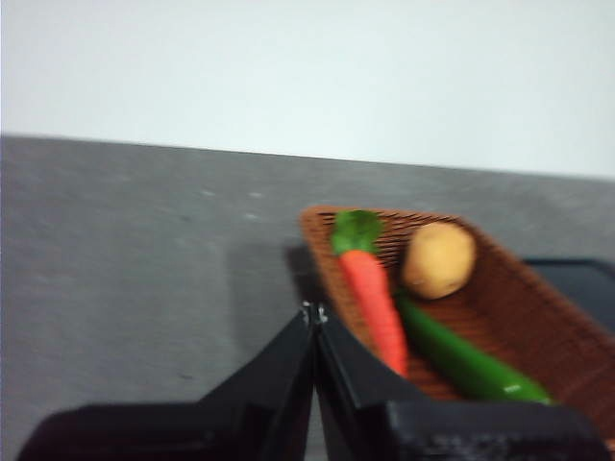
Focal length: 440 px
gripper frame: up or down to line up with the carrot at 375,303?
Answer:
For pointing at the carrot at 375,303, the required vertical shift in the gripper frame is down.
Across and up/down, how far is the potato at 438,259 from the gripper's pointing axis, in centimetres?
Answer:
The in-plane displacement from the gripper axis to the potato at 438,259 amounts to 10.9 cm to the right and 8.6 cm down.
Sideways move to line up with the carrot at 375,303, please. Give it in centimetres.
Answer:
For the carrot at 375,303: 4.7 cm to the right.
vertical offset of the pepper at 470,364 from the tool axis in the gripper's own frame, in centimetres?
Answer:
The gripper's vertical error to the pepper at 470,364, expressed in its own frame, is 11.9 cm down.
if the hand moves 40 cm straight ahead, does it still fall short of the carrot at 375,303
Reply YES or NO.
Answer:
NO
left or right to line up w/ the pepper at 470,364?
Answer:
Looks like right.
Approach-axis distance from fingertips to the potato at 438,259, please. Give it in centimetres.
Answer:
About 23.5 cm along the axis.
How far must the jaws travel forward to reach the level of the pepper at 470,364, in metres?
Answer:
0.135 m ahead.
